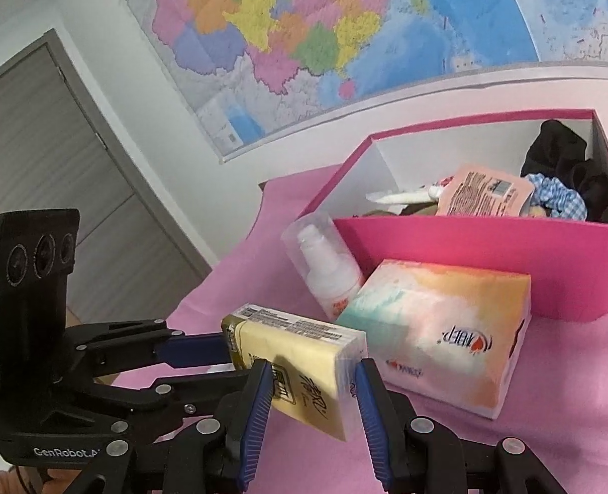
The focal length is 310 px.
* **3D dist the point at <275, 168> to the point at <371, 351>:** 57.1 cm.
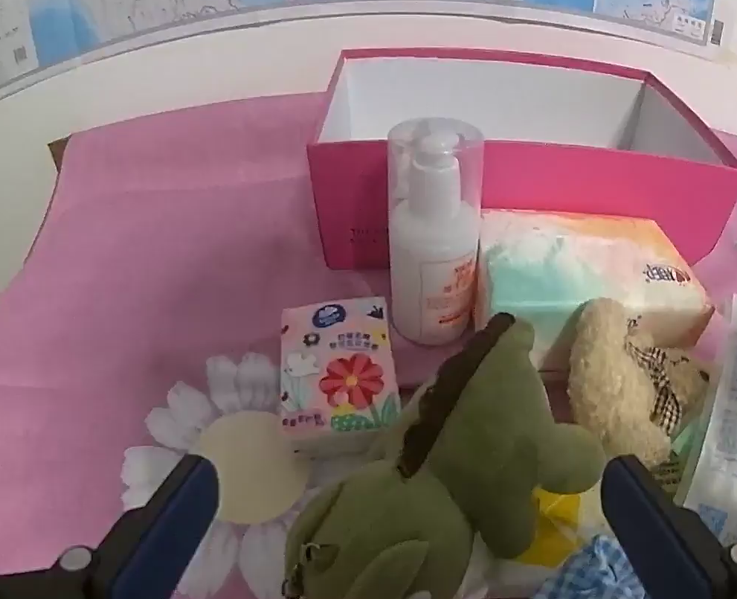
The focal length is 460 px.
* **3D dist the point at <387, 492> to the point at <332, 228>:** 18.2 cm.
